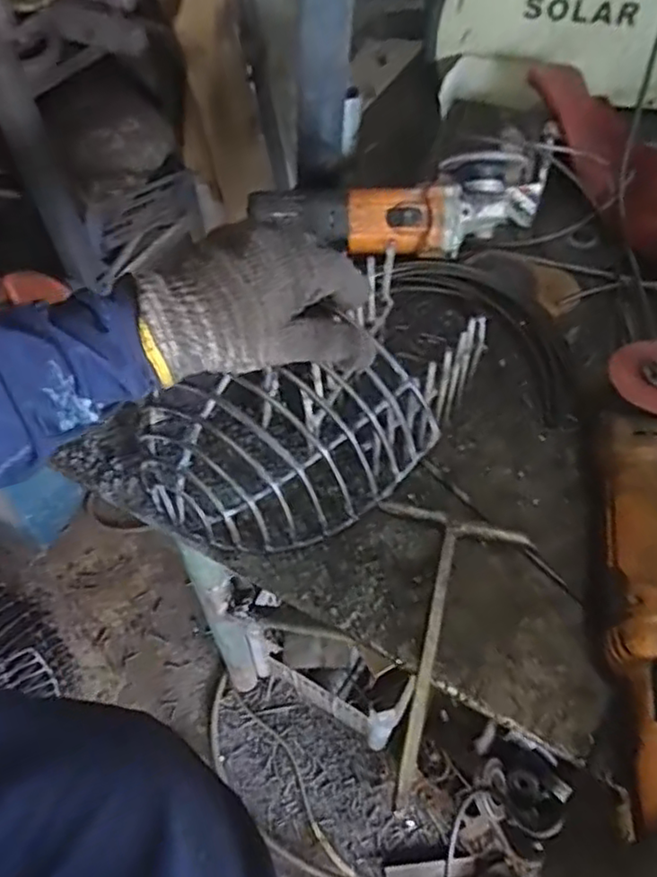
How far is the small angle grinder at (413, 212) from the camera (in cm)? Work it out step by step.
Opposite edges: (249, 216), (534, 162)
Physical size: about 29.4 cm
Size in the image = sqrt((534 - 249)^2 + (216 - 162)^2) = 290 px
Focal length: about 640 px
Distance from the camera = focal length * physical size / size in the image = 640 * 29.4 / 290 = 64.9 cm
